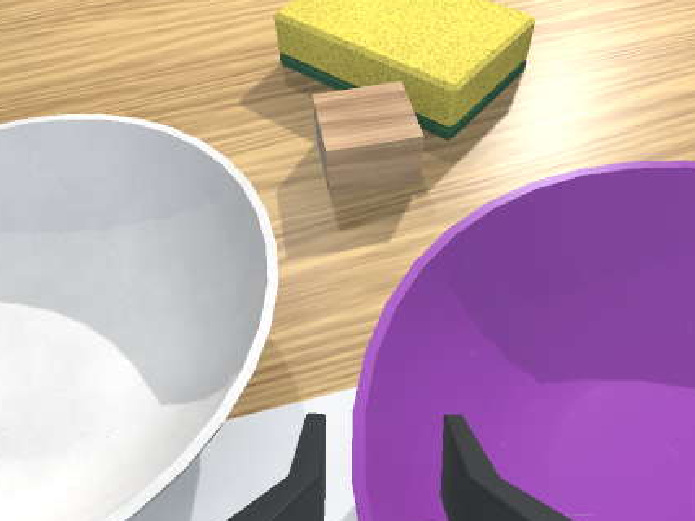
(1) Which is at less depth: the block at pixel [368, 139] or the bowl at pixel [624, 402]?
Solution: bowl
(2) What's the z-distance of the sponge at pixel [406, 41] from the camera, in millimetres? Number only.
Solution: 266
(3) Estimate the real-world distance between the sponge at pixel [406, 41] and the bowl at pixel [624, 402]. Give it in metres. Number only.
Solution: 0.169
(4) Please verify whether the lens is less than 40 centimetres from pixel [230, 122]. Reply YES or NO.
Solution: YES
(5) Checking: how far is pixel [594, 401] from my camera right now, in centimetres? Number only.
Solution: 18.2
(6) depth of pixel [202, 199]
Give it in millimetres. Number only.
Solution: 209
